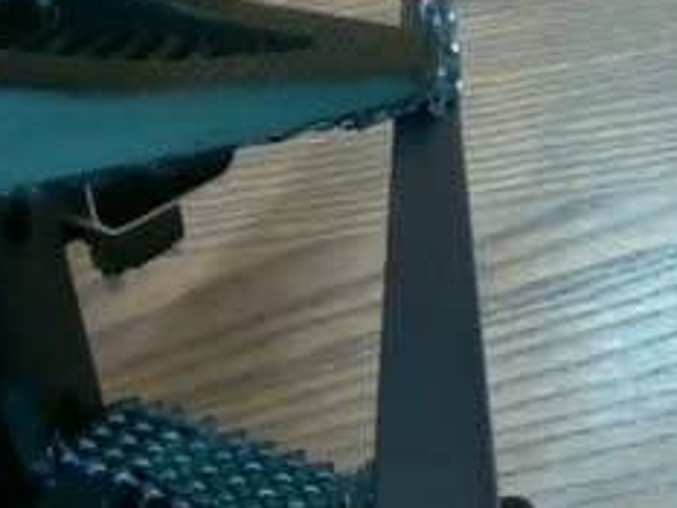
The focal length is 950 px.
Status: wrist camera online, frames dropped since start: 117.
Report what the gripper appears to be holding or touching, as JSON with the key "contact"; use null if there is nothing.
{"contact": "long flat dark grey bar"}
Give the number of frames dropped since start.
117 frames
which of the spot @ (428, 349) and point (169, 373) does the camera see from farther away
point (169, 373)
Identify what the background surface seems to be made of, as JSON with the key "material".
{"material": "wood or wood-effect laminate"}
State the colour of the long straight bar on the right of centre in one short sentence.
The bar is dark grey.
